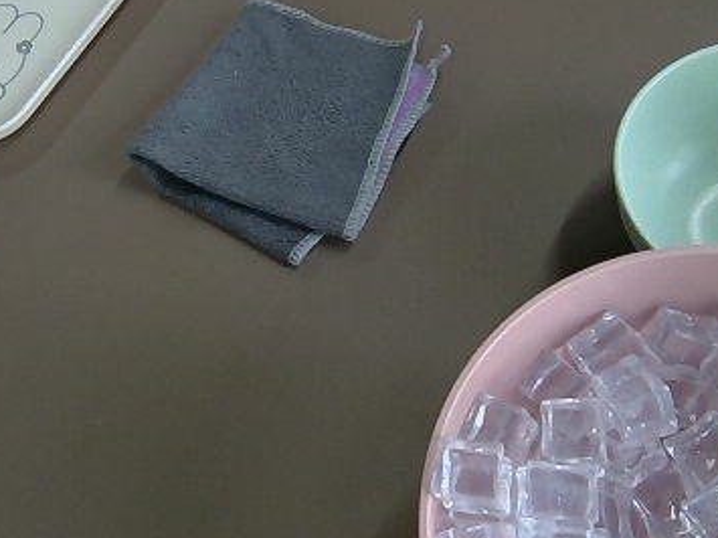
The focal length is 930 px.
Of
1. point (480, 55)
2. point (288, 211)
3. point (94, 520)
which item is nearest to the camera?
point (94, 520)

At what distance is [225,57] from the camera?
506 millimetres

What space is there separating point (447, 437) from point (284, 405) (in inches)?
5.05

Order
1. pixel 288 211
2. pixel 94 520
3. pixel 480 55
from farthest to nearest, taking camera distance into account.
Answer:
pixel 480 55 → pixel 288 211 → pixel 94 520

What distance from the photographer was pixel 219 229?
0.47 meters

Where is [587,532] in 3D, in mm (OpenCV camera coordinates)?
(76, 88, 314)

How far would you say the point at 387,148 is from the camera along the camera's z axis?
1.544ft

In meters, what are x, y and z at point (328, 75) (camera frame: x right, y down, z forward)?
(-0.016, -0.103, 0.500)

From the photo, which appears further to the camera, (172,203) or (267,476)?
(172,203)

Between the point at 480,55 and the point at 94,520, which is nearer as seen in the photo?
the point at 94,520

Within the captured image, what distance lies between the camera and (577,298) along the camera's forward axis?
1.120ft

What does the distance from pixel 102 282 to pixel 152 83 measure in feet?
0.41

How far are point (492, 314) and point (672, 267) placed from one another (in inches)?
4.33

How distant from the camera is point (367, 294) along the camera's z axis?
0.45 m

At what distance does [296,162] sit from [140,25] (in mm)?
146

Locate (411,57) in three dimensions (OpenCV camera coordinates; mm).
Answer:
(27, -110, 490)

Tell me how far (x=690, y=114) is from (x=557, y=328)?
149mm

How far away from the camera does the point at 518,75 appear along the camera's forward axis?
498mm

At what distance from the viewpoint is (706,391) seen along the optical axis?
0.36 meters

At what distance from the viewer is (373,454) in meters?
0.41

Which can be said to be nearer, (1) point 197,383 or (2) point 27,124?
(1) point 197,383

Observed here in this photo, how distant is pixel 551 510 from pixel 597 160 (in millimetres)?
212

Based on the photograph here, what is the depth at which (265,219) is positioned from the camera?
465mm
